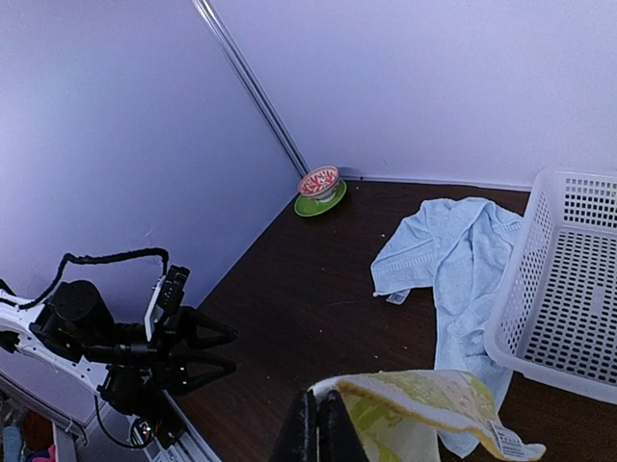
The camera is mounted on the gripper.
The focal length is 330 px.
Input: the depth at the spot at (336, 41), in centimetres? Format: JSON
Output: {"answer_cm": 62}
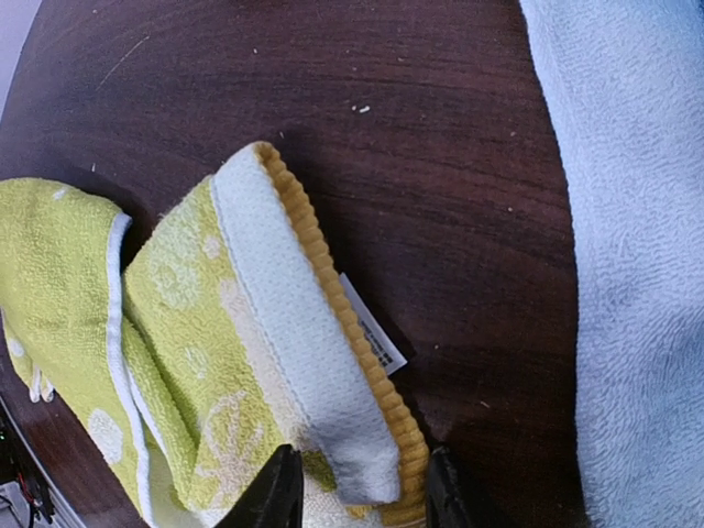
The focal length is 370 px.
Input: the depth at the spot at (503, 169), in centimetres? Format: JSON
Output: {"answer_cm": 9}
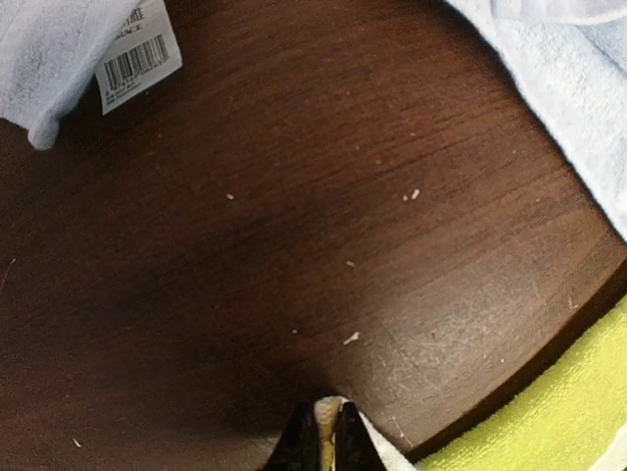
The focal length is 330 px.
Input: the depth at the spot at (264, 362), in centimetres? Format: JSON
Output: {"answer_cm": 10}
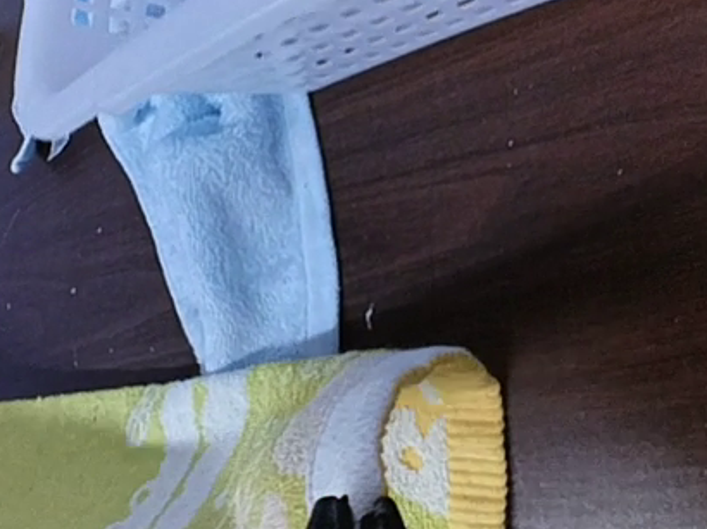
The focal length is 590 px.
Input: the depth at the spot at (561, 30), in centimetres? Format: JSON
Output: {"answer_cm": 16}
